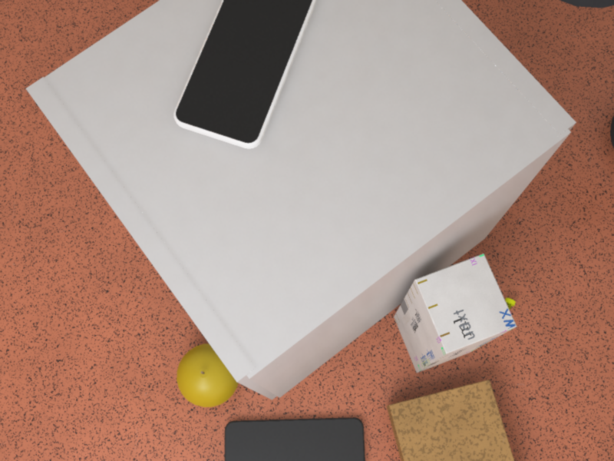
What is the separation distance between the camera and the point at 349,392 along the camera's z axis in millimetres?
851

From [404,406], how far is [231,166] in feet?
1.227

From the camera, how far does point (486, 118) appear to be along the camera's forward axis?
57.9cm

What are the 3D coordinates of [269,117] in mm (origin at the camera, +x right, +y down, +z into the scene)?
(-30, -88, 578)

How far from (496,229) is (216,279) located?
45.8 cm

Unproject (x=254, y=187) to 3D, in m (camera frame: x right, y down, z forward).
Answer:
(-0.041, -0.033, 0.570)

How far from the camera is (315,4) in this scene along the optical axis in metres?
0.607

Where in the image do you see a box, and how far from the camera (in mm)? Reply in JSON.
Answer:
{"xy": [452, 313], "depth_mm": 644}

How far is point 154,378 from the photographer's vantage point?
2.828ft

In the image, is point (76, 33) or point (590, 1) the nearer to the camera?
point (590, 1)

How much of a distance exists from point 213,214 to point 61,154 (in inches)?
17.84

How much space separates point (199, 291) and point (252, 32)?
214 millimetres

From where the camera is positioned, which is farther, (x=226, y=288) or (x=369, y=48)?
(x=369, y=48)

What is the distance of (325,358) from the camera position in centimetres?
81.9

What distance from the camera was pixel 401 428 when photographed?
80.0 cm

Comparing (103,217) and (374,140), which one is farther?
(103,217)

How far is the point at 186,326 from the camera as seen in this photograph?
87.7 centimetres

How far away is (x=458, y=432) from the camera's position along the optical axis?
797mm
